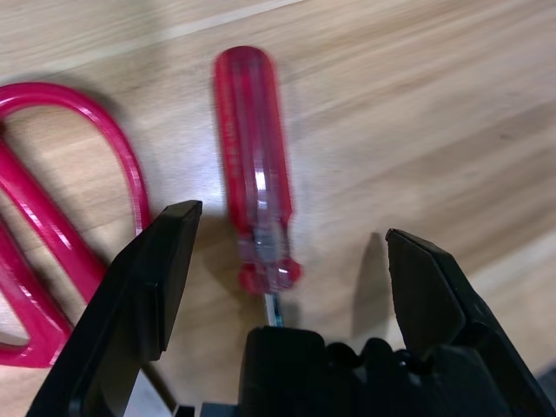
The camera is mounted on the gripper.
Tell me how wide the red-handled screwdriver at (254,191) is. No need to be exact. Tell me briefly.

It measures about 23mm.

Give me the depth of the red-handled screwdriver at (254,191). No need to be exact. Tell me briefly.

Its depth is about 117mm.

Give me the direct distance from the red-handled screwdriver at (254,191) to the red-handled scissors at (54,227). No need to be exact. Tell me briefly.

Straight line: 72mm.

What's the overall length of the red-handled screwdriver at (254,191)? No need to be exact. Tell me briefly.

I'd guess 88mm.

